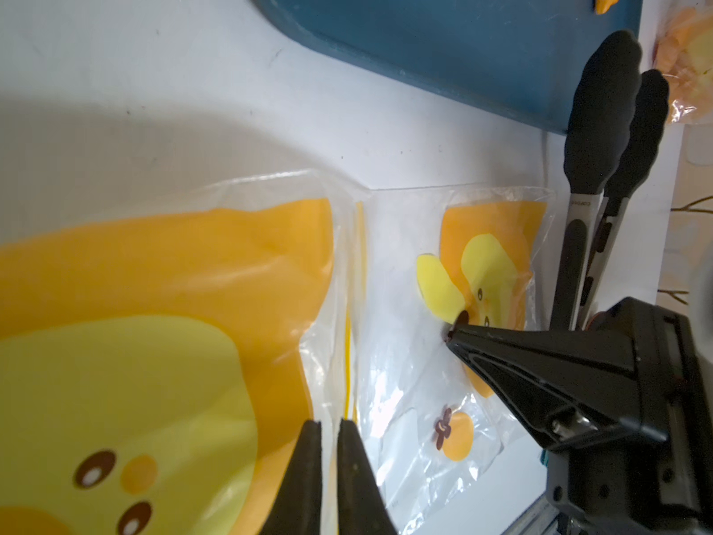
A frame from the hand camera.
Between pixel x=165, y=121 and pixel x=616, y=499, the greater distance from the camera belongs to pixel x=616, y=499.
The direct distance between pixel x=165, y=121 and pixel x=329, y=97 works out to 0.06 metres.
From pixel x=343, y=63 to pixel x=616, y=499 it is 0.23 metres.
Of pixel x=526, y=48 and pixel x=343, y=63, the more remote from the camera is pixel x=526, y=48.
